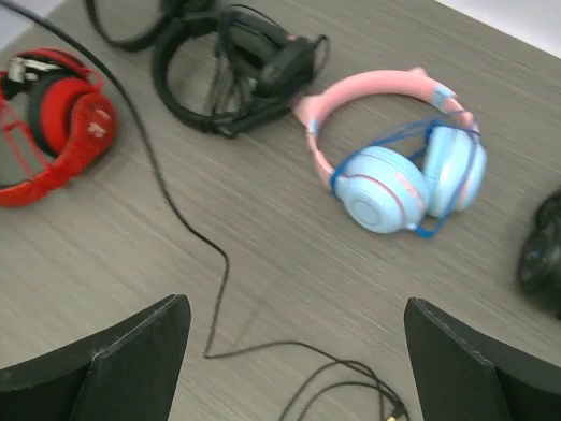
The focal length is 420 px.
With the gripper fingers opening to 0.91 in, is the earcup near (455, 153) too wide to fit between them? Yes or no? yes
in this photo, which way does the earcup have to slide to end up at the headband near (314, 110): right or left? left
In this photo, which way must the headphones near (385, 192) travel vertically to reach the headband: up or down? up
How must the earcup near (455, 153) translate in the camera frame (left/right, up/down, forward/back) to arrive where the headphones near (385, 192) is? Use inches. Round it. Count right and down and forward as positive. -3, 2, 0
